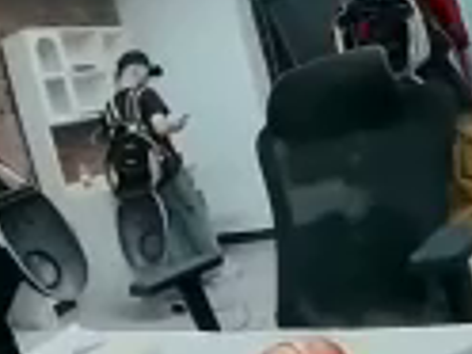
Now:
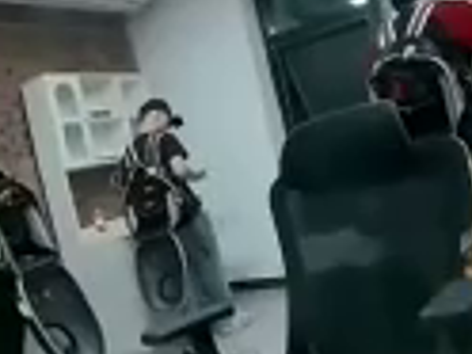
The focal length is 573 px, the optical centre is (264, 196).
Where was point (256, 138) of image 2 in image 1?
[242, 87]
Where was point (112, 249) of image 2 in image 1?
[96, 204]
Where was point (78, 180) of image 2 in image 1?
[61, 135]
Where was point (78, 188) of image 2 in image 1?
[61, 143]
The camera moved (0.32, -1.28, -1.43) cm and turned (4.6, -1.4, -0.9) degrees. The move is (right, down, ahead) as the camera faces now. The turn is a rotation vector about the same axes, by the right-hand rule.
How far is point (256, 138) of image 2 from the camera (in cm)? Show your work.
In image 1: (242, 87)
Lens distortion: small
Corrected for the turn = (242, 87) rotated by (-4.6, 1.4, 0.9) degrees = (258, 134)
Shift in y = 134 - 138 = -4 px, too small to triangulate
Depth by eye ≈ 433.7 cm
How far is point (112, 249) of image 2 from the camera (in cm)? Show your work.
In image 1: (96, 204)
Lens distortion: small
Corrected for the turn = (96, 204) rotated by (-4.6, 1.4, 0.9) degrees = (110, 247)
Shift in x = 110 - 112 = -2 px, too small to triangulate
Depth by eye ≈ 359.8 cm
